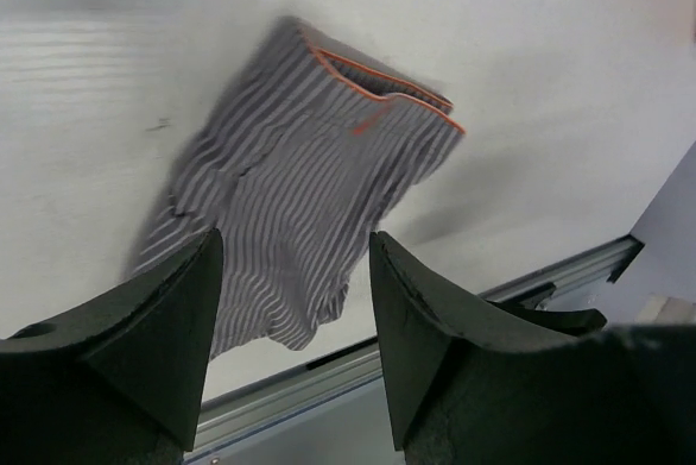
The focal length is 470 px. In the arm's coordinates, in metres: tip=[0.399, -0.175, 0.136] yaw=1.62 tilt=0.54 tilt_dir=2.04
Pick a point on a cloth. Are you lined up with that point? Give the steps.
Cloth: pixel (314, 144)
Spot straight below the gripper: (191, 85)
Error right in the image ≈ 0.065 m
Error up in the image ≈ -0.051 m
Image right, in the arm's axes = (cos(yaw), sin(yaw)) = (cos(1.62), sin(1.62)) = (-0.049, 0.999)
Image up, in the arm's axes = (-sin(yaw), cos(yaw)) = (-0.999, -0.049)
Move = error right × image right + error up × image up = 0.065 × (-0.049, 0.999) + (-0.051) × (-0.999, -0.049) = (0.048, 0.067) m
Goal = tip + move = (0.399, -0.175) + (0.048, 0.067) = (0.447, -0.108) m
Length of the move = √(0.048² + 0.067²) = 0.082 m
Lined up (within 0.02 m)? 0.082 ≥ 0.02, so no
